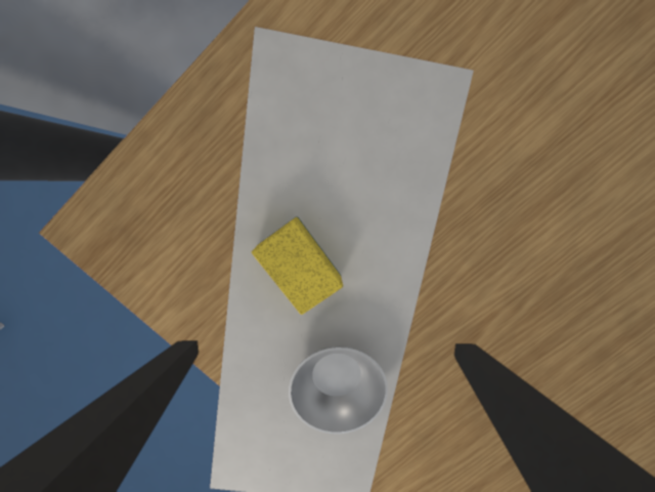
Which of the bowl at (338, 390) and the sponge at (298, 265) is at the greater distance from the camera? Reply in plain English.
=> In this photo, of the bowl at (338, 390) and the sponge at (298, 265), the more distant one is the bowl.
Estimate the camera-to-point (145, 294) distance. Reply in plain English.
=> Looking through the camera, point (145, 294) is about 372 mm away.
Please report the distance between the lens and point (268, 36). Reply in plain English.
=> Measured from the camera, point (268, 36) is 311 mm away.
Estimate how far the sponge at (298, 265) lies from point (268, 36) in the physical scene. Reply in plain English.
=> The direct distance between point (268, 36) and the sponge at (298, 265) works out to 253 mm.
